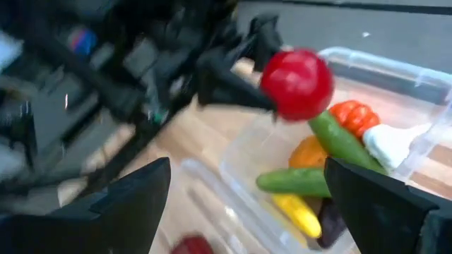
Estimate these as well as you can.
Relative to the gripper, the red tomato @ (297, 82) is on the right.
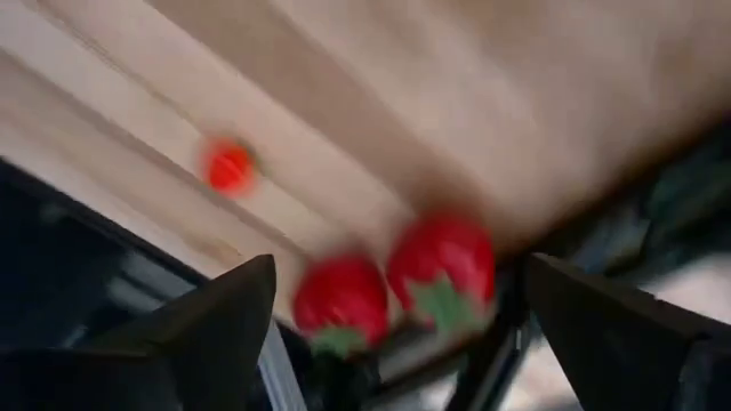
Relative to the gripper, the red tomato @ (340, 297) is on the left.
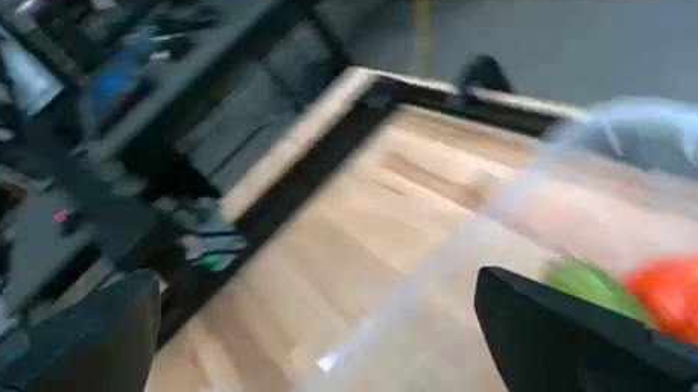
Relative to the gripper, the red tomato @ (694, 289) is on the right.
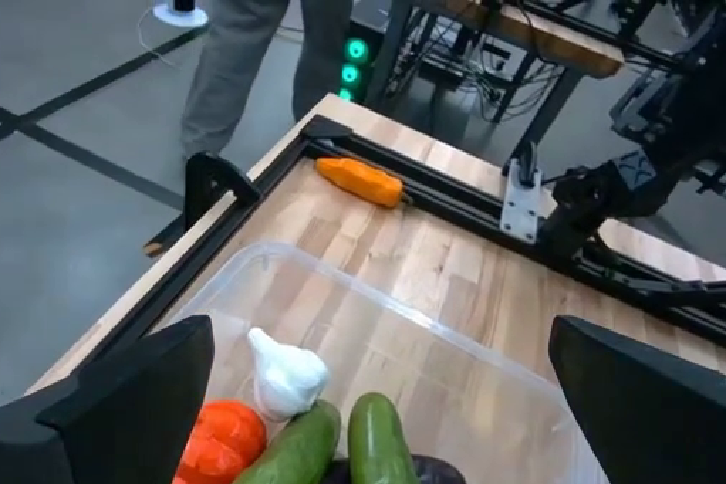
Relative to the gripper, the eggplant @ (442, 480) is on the right.
